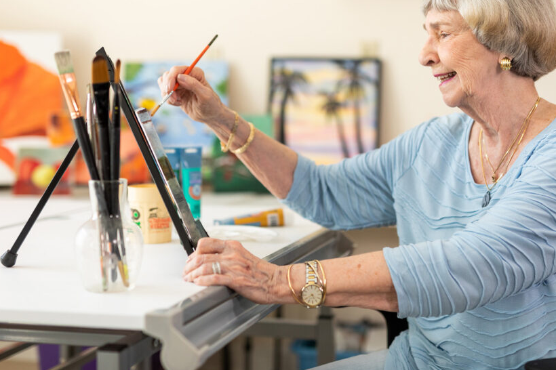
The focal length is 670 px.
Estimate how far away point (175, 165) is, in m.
1.39
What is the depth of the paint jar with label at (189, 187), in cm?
140.4
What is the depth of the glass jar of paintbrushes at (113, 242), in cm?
92.8
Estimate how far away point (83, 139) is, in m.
0.94
